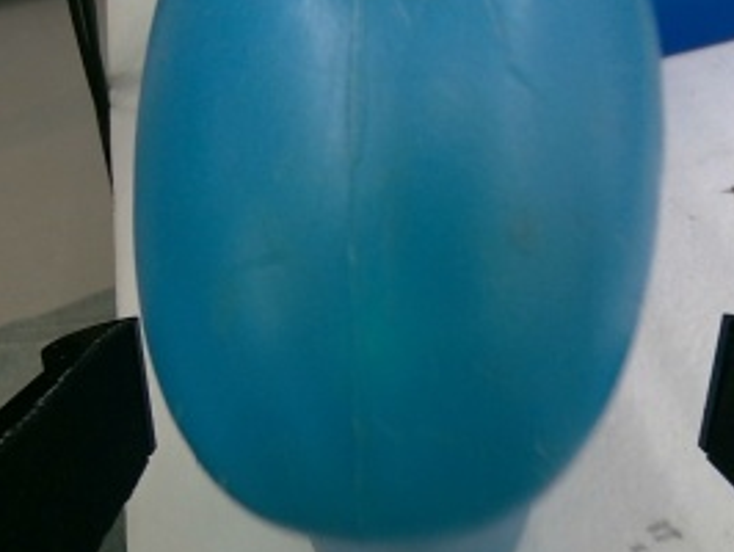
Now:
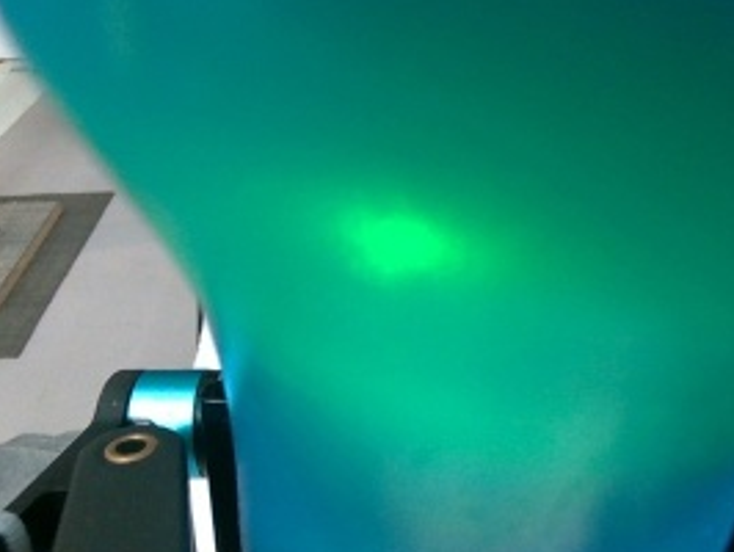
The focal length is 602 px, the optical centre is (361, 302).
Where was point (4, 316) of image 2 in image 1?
out of view
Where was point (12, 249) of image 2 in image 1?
out of view
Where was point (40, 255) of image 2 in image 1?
out of view
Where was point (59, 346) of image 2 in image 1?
out of view
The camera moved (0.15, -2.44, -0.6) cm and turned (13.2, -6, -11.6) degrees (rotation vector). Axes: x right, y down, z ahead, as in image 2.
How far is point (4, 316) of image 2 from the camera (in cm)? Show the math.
Match in image 1: out of view, so can't triangulate
Depth ≈ 128.8 cm
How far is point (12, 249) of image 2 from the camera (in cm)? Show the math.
Match in image 1: out of view, so can't triangulate
Depth ≈ 143.4 cm
